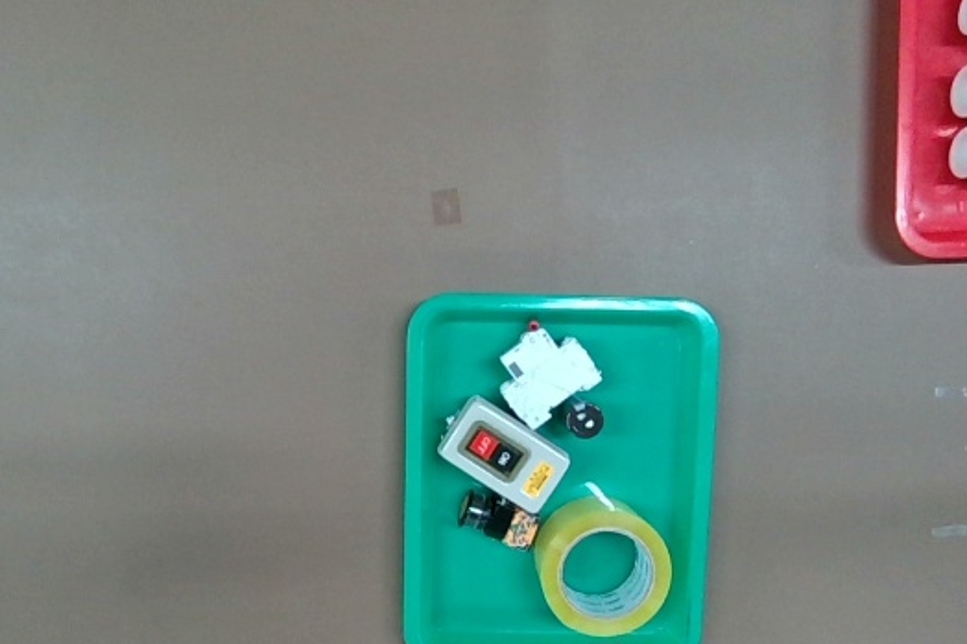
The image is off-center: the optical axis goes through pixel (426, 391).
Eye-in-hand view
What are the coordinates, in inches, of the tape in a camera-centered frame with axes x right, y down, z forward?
(6.3, 7.6, 24.3)
